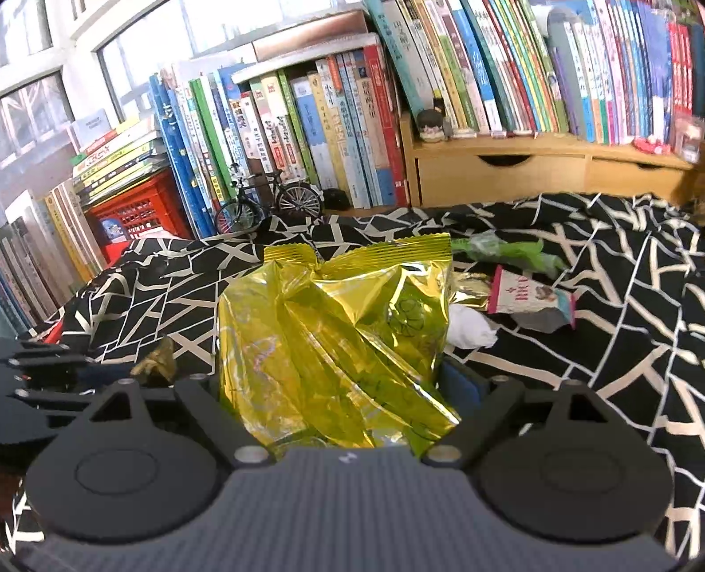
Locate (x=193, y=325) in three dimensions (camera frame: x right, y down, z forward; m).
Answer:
(-0.180, 0.045, 0.343)

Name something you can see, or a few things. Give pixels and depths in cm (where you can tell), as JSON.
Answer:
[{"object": "small model bicycle", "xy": [269, 202], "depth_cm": 48.1}, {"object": "green wrapper", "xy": [507, 254], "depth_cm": 29.4}, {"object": "white tissue", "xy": [470, 329], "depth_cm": 23.8}, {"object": "big yellow foil bag", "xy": [335, 335]}, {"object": "red crate", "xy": [135, 210], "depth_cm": 47.3}, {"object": "pink wrapper", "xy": [530, 304], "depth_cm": 23.6}]

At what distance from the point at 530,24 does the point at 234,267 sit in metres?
0.525

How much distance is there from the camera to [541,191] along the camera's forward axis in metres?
0.370

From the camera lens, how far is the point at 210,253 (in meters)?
0.431

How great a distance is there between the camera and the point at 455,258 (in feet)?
1.097

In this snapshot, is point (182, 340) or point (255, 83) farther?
point (255, 83)

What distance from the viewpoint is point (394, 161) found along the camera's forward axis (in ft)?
1.329

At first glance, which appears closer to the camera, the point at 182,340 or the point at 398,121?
the point at 182,340

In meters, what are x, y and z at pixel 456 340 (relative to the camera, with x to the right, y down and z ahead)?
(0.080, 0.042, 0.244)

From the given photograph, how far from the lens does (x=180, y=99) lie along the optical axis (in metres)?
0.369

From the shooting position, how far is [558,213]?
13.49 inches

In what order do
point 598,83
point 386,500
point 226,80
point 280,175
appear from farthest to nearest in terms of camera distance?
point 280,175, point 226,80, point 598,83, point 386,500

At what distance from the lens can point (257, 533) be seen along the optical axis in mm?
37

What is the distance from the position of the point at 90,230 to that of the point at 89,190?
0.077 metres

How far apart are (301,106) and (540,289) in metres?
0.382

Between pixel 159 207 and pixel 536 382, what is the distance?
1.789ft

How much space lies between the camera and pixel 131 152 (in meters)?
0.413
